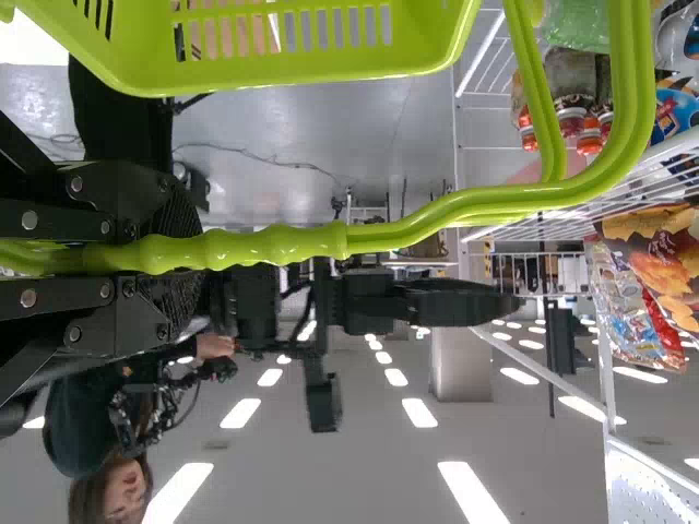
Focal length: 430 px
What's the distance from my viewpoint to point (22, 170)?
4.8 in
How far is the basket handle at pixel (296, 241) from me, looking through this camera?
5.9 in
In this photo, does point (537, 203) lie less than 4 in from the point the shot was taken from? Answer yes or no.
no
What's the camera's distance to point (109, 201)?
5.7 in
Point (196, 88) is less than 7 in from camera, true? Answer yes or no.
no
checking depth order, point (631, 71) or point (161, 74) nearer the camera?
point (631, 71)
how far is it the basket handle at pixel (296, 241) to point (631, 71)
4.8 in
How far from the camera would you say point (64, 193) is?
5.2 in
